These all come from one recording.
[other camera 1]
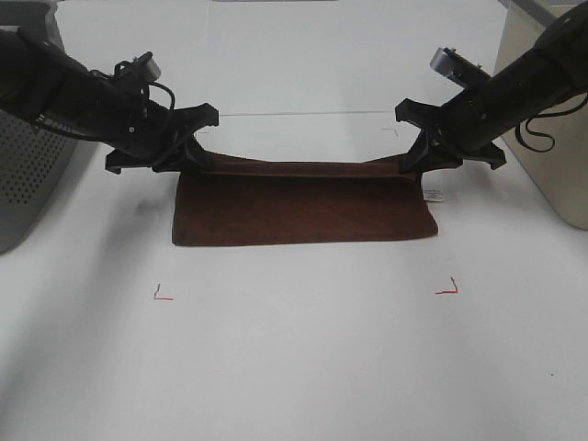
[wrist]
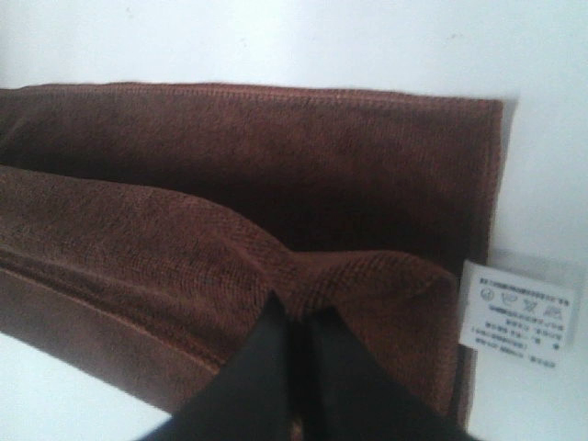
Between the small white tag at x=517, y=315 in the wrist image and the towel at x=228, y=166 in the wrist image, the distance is 128 millimeters.
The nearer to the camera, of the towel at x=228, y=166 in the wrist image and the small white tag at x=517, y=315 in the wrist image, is the small white tag.
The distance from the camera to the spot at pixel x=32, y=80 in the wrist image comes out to 293 millimeters.
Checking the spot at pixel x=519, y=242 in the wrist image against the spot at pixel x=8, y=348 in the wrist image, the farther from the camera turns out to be the spot at pixel x=8, y=348 in the wrist image.
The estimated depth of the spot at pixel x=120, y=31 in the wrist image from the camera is 250 millimeters.
